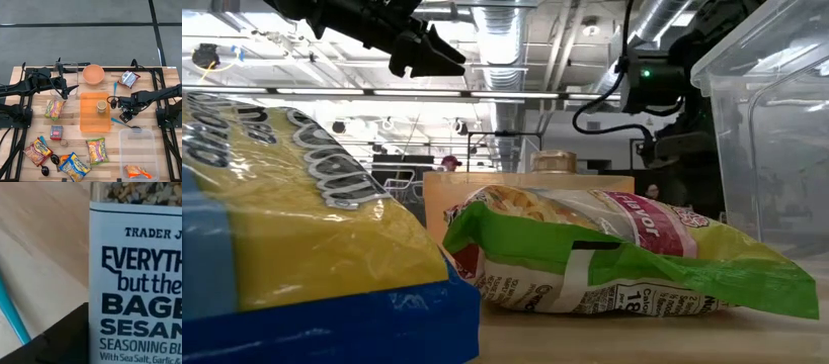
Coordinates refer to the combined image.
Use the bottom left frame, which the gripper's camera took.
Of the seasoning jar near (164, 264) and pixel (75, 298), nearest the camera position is the seasoning jar near (164, 264).
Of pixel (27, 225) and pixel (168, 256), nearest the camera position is pixel (168, 256).
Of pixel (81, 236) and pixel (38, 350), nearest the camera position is pixel (38, 350).
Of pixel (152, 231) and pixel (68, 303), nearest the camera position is pixel (152, 231).
